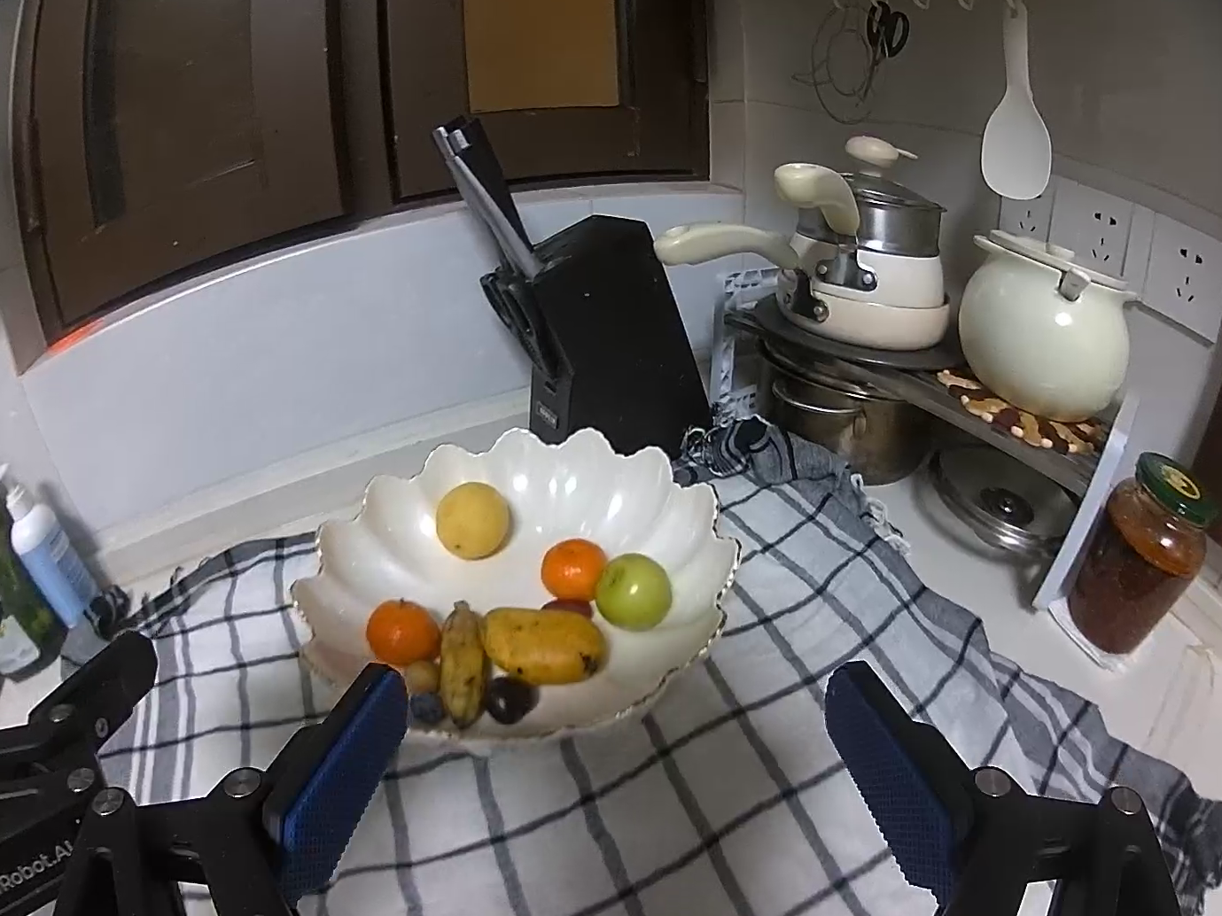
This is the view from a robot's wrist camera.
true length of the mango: 7.3 centimetres.
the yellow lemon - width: 5.8 centimetres.
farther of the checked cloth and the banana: The banana.
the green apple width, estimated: 4.7 centimetres.
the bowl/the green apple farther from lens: The bowl.
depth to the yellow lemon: 39.2 centimetres.
